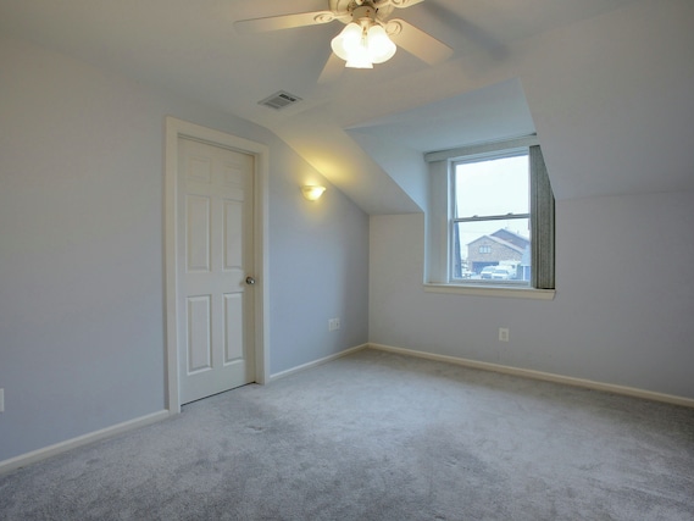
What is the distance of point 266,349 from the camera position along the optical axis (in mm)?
3339

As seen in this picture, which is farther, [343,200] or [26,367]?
[343,200]

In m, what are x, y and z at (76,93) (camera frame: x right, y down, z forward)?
(-1.58, -0.97, 2.21)

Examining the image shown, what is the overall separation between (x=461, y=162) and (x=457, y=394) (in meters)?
2.41

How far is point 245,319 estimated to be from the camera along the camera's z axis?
3329mm

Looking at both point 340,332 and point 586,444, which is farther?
point 340,332

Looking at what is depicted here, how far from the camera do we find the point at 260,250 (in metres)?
3.32

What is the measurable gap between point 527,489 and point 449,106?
2.47 meters

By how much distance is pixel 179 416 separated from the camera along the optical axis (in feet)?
8.68

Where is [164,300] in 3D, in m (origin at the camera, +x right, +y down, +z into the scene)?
(-1.26, 0.28, 2.62)

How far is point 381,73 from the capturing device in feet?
8.10

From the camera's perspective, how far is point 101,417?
232 centimetres

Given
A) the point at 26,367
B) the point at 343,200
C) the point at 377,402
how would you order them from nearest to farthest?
the point at 26,367 → the point at 377,402 → the point at 343,200

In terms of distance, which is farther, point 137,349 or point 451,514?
point 137,349

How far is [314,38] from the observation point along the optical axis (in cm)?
206

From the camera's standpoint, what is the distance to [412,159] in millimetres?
4063

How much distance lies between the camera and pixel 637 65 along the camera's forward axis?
2100 mm

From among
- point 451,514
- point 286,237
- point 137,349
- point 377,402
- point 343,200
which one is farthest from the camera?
point 343,200

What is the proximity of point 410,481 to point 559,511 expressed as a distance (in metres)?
0.65

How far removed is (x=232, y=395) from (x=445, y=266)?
8.29 ft

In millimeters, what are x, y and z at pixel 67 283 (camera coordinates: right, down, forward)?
(-1601, 132, 2173)

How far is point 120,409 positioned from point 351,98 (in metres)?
2.63

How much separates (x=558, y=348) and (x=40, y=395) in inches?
149
